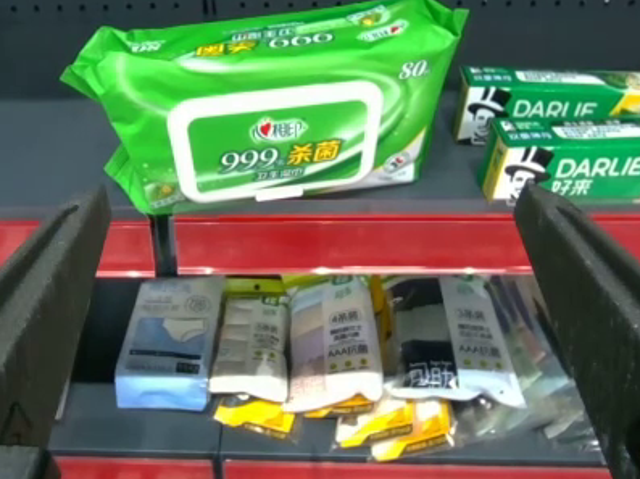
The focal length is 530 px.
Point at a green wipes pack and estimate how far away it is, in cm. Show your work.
Position in the image: (273, 107)
Opposite edges: (114, 122), (440, 85)
Apparent size = √((440 - 114)² + (122 - 85)²) = 328 px
Actual size ≈ 18.7 cm
Distance = focal length × actual size / apparent size = 530 × 18.7 / 328 = 30.2 cm
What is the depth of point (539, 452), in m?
0.66
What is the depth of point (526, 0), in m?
0.55
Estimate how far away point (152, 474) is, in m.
0.68
